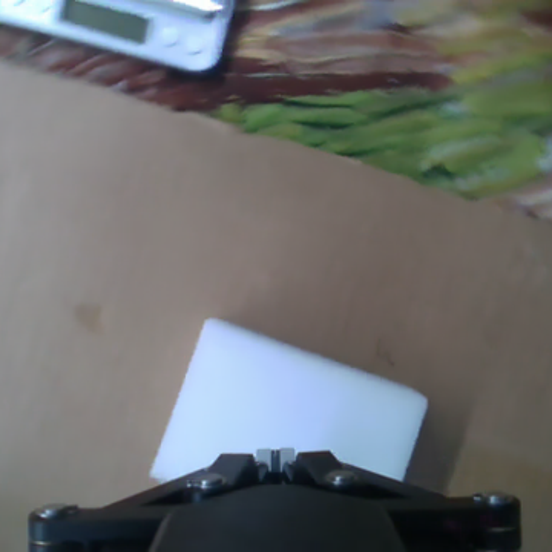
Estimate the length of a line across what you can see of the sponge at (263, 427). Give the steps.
Actual size ≈ 9.9 cm
Edge pixels: (178, 397), (403, 477)
Size in pixels = sqrt((403 - 178)^2 + (477 - 397)^2) = 239 px
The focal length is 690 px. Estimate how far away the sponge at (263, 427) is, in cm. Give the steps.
Depth = focal length * actual size / size in pixels = 690 * 9.9 / 239 = 28.6 cm
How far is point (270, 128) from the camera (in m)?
0.33
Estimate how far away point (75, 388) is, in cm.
31.5
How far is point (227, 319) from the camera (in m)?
0.32
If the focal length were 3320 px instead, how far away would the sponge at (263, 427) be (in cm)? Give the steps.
Depth = focal length * actual size / size in pixels = 3320 * 9.9 / 239 = 137.5 cm
